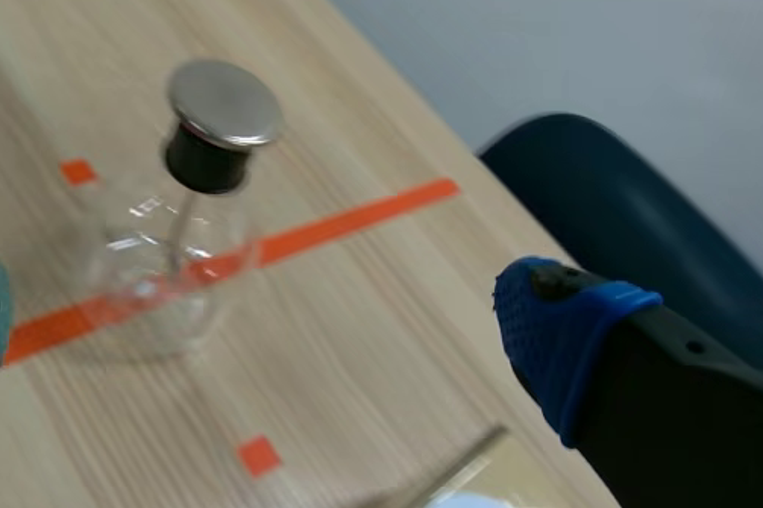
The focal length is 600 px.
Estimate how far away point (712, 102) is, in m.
1.199
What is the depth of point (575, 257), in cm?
58.4
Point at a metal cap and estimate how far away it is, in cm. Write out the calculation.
Position in the image: (220, 102)
Opposite edges: (172, 79), (279, 132)
Apparent size = √((279 − 172)² + (132 − 79)²) = 119 px
Real size ≈ 5.0 cm
Depth = focal length × real size / apparent size = 600 × 5.0 / 119 = 25.2 cm
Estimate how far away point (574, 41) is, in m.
1.072
